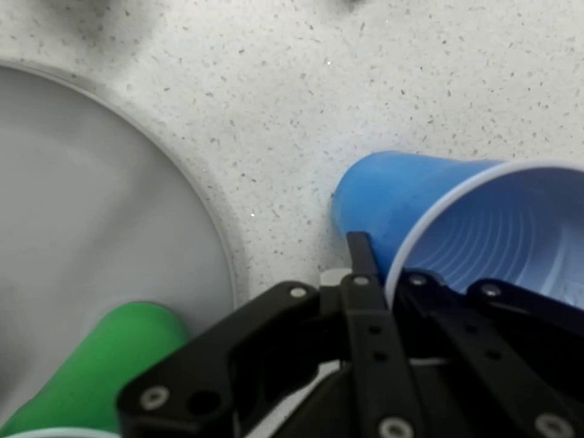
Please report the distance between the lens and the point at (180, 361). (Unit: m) 0.094m
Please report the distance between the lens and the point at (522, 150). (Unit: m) 0.258m
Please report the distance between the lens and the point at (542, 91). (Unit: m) 0.248m
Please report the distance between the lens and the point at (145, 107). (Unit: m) 0.232m
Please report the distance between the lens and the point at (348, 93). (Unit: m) 0.239m
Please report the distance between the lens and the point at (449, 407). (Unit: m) 0.084m
